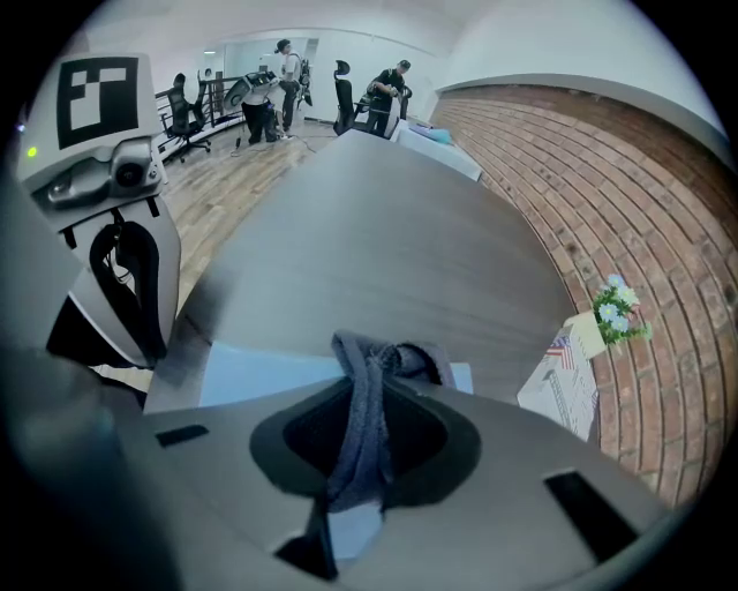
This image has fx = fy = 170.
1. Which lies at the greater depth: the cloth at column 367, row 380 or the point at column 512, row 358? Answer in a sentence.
From the camera's viewpoint, the farther of the cloth at column 367, row 380 and the point at column 512, row 358 is the point at column 512, row 358.
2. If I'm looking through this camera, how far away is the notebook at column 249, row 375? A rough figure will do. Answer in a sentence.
The notebook at column 249, row 375 sits 10 centimeters from the camera.
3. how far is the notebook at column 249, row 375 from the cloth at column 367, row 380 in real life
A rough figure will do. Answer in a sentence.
Going straight from the cloth at column 367, row 380 to the notebook at column 249, row 375 covers 8 centimeters.
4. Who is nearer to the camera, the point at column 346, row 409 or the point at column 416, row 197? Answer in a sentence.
Out of the point at column 346, row 409 and the point at column 416, row 197, closest to the camera is the point at column 346, row 409.
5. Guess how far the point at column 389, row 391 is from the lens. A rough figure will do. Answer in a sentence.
The z-distance from the camera to the point at column 389, row 391 is 9 centimeters.
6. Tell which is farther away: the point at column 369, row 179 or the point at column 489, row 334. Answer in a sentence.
Of the point at column 369, row 179 and the point at column 489, row 334, the one with the larger depth is the point at column 369, row 179.
